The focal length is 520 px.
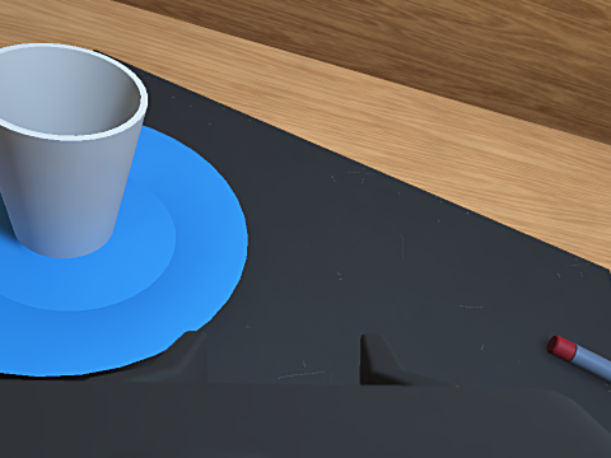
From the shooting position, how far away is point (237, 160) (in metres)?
0.379

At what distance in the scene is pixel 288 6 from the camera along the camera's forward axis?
25.40 inches

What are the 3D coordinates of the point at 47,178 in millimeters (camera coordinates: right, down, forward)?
(-110, -22, 227)

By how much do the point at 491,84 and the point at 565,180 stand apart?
263 millimetres

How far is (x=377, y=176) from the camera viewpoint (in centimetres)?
41.9

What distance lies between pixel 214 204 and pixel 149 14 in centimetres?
25.6

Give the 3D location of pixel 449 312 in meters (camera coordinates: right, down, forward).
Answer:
(0.095, 0.055, 0.340)

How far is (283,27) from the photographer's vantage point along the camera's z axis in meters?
0.664

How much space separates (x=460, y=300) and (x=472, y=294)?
0.047 feet

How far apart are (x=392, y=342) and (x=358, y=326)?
0.023 meters

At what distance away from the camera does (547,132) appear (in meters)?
0.573

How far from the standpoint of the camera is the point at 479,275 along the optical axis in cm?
37.4

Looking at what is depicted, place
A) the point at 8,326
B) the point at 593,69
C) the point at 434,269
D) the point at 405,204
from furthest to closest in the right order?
the point at 593,69 > the point at 405,204 > the point at 434,269 > the point at 8,326

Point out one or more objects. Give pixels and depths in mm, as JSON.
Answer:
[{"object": "cup", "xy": [56, 171], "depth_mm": 224}, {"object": "plate", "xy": [77, 299], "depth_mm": 263}]

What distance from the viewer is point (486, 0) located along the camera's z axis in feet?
2.102

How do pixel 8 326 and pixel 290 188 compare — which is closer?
pixel 8 326

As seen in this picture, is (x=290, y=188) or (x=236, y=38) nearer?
(x=290, y=188)

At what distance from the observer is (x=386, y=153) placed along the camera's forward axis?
0.446 metres
